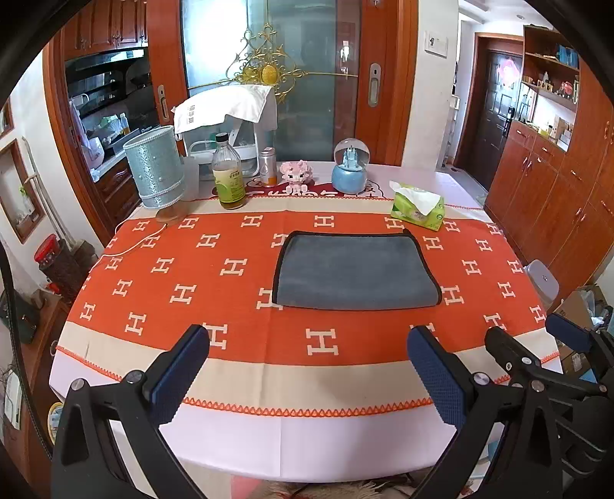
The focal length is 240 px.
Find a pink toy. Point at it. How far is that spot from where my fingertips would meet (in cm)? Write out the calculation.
Where the fingertips would meet: at (305, 321), depth: about 13.1 cm
Pink toy: at (297, 174), depth: about 61.5 cm
Forward = object depth - fingertip depth = 61.5 - 13.1 = 48.4 cm
Right of the fingertips: about -2.1 cm
Down from the fingertips: about -26.9 cm
Distance = sqrt(forward^2 + right^2 + down^2) = sqrt(48.4^2 + (-2.1)^2 + (-26.9)^2) = 55.4 cm
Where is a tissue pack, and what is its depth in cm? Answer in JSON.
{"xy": [403, 210], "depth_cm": 53.1}
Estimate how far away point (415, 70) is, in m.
0.538
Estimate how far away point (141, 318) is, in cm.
36.2
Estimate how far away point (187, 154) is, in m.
0.602
